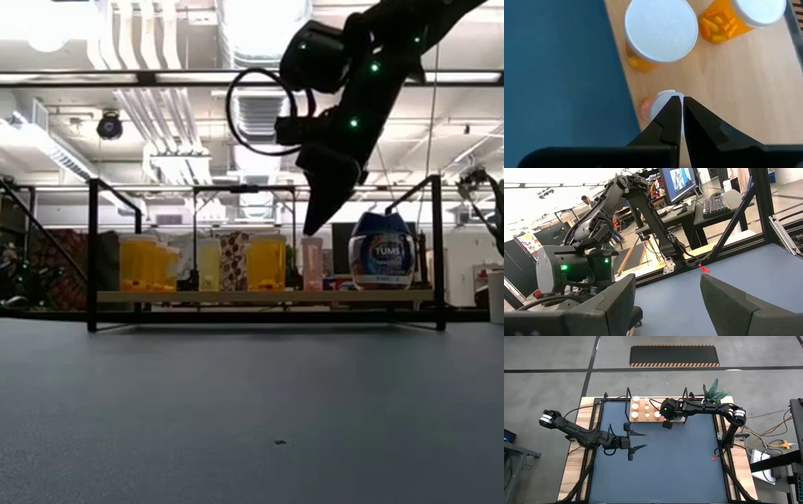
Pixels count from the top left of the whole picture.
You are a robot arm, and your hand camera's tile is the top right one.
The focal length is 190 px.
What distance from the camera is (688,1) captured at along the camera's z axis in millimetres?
194

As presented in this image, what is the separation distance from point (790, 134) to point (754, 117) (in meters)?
0.050

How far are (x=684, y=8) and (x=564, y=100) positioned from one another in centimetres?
15.0

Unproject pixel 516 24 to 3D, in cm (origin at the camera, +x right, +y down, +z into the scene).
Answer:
(-13.5, -5.9, 19.8)

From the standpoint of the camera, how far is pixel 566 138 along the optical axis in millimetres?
200

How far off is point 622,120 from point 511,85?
0.362 feet

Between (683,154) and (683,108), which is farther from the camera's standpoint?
(683,154)

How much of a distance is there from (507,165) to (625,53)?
0.485 ft

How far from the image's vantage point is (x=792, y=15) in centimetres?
133.6

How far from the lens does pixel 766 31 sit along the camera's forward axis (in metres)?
0.209

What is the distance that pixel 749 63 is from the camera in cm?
20.1

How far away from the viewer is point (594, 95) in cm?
20.8

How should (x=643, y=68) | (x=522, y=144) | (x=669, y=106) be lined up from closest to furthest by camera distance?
1. (x=669, y=106)
2. (x=643, y=68)
3. (x=522, y=144)

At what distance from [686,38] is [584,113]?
13.8 centimetres

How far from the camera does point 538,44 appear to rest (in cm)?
20.1

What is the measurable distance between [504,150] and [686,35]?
193 mm

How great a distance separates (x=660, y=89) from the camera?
7.06 inches

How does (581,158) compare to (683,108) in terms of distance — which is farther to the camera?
(683,108)

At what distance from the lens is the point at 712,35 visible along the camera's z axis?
18.7 cm

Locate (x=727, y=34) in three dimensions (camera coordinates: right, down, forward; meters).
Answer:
(0.069, -0.046, 0.173)

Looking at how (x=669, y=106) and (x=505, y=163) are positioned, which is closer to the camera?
(x=669, y=106)

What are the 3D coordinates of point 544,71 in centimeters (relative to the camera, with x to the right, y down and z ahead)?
(-10.8, -1.3, 20.0)

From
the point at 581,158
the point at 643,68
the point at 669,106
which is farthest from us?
the point at 643,68
